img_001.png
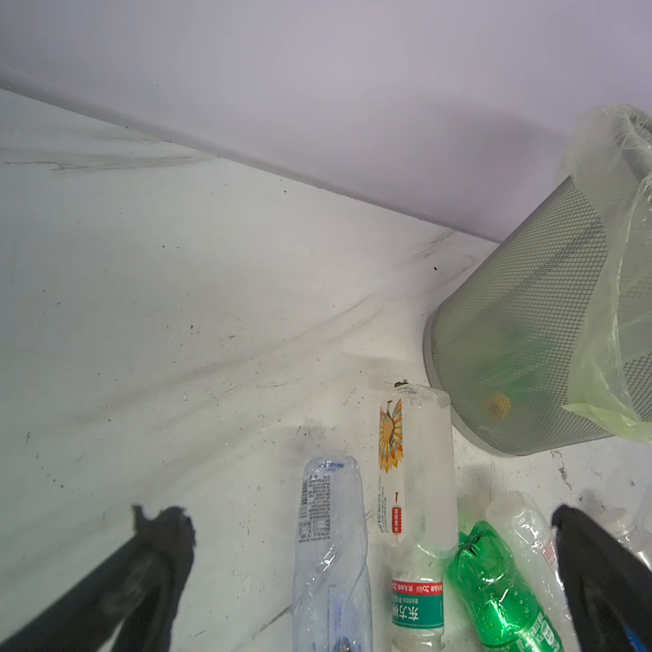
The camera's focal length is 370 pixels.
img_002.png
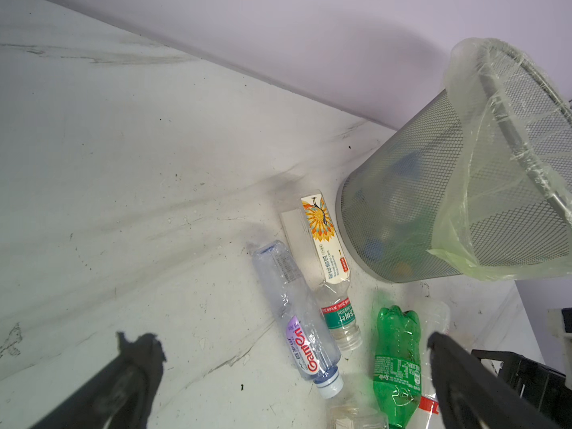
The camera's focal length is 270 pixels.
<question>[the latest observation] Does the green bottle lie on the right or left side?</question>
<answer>right</answer>
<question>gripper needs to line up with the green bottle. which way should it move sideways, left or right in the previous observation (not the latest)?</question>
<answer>right</answer>
